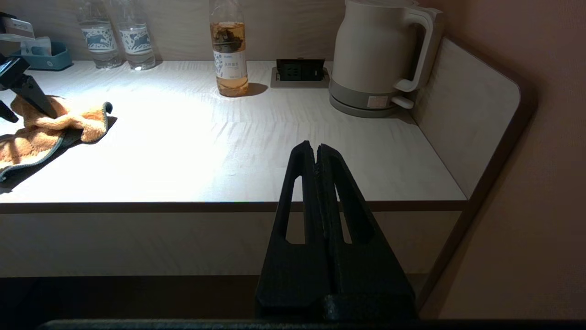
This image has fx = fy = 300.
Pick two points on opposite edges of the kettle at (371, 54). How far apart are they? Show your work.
Real span ≈ 17.0 cm
Opposite edges: (335, 45), (430, 70)
Apparent span = √((430 - 335)² + (70 - 45)²) = 98 px
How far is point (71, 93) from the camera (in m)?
0.62
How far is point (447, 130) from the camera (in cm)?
43.7
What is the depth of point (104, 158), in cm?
44.2
